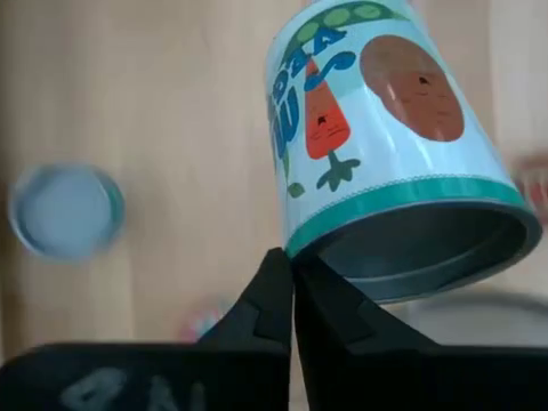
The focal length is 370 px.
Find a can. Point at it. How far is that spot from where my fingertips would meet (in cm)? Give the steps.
Where the fingertips would meet: pixel (289, 269), depth ≈ 10.9 cm
Can: pixel (403, 204), depth ≈ 7.8 cm
Ahead = object depth − fingertip depth = 7.8 − 10.9 = -3.1 cm
Right of the fingertips ≈ 2.1 cm
Down from the fingertips ≈ -1.9 cm
Total distance = √(ahead² + right² + down²) = √((-3.1)² + 2.1² + (-1.9)²) = 4.2 cm
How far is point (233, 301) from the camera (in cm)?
27.9
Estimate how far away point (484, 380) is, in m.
0.03
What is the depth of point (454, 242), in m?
0.12
